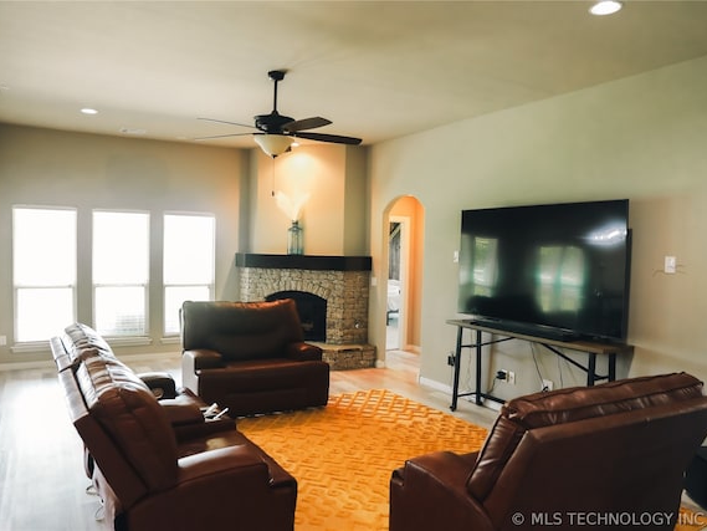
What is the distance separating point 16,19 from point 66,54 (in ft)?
1.92

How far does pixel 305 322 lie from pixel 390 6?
513 centimetres

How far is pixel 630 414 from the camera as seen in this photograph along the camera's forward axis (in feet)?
6.81

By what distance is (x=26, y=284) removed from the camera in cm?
666

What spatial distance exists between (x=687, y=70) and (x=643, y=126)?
453 mm

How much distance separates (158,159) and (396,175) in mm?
3243

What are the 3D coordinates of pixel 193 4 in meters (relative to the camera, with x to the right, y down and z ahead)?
(-0.89, -1.44, 2.97)

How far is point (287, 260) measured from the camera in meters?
7.27

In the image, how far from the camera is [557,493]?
81.3 inches

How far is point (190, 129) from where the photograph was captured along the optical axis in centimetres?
647

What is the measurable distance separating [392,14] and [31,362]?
6.11m

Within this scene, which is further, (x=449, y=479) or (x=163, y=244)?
(x=163, y=244)

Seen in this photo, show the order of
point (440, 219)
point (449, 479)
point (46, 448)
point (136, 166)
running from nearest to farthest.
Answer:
point (449, 479)
point (46, 448)
point (440, 219)
point (136, 166)

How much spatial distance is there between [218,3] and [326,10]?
595 mm

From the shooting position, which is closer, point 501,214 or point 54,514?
point 54,514

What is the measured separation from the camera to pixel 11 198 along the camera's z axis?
6474 millimetres

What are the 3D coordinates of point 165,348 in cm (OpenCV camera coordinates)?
(-260, 115, 745)

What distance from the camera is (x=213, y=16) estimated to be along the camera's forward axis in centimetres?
313

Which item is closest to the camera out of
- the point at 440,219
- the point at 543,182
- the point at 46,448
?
the point at 46,448

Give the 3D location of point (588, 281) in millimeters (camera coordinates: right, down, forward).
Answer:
(1784, 123, 4084)

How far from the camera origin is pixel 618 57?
12.0 feet

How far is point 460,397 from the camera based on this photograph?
5600 millimetres

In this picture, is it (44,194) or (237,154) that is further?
(237,154)
